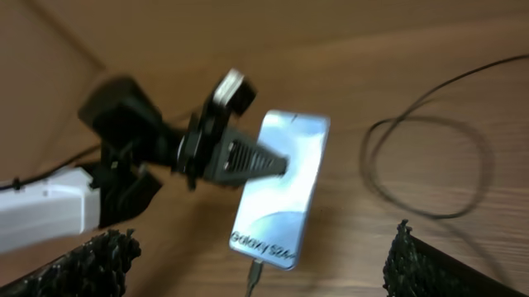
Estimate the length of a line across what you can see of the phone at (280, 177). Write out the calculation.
Physical size ~ 15.9 cm
Edge pixels: (261, 260), (296, 113)
Size in pixels = sqrt((296 - 261)**2 + (260 - 113)**2) = 151 px
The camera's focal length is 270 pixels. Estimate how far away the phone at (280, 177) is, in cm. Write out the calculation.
Distance = focal length * physical size / size in pixels = 270 * 15.9 / 151 = 28.4 cm
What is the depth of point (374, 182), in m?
0.459
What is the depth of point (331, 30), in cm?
65.4
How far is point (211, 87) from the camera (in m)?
0.732
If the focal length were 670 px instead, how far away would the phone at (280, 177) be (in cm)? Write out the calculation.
Distance = focal length * physical size / size in pixels = 670 * 15.9 / 151 = 70.5 cm
